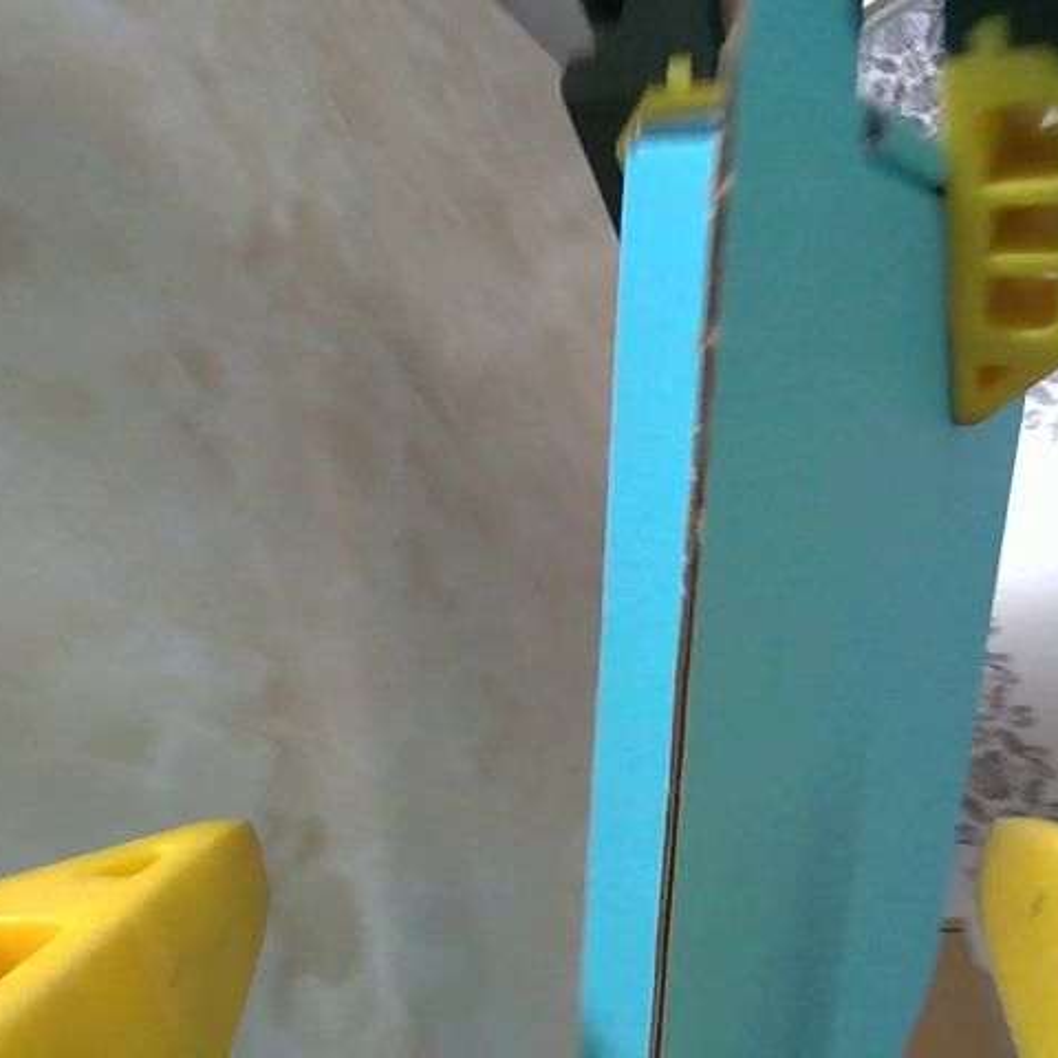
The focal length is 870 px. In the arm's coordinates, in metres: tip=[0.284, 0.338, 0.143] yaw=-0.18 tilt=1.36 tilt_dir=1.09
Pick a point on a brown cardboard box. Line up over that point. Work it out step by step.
Brown cardboard box: at (959, 1026)
Going straight down, the gripper lands at: (6, 1045)
Error right in the image ≈ 0.353 m
Error up in the image ≈ 0.062 m
Image right, in the arm's axes = (cos(yaw), sin(yaw)) = (cos(-0.18), sin(-0.18)) = (0.984, -0.179)
Image up, in the arm's axes = (-sin(yaw), cos(yaw)) = (0.179, 0.984)
Move = error right * image right + error up * image up = 0.353 * (0.984, -0.179) + 0.062 * (0.179, 0.984) = (0.358, -0.002) m
Target = tip + move = (0.284, 0.338) + (0.358, -0.002) = (0.642, 0.336) m
Length of the move = sqrt(0.358^2 + (-0.002)^2) = 0.358 m
Lined up before moving (within 0.02 m)? 0.358 >= 0.02, so no
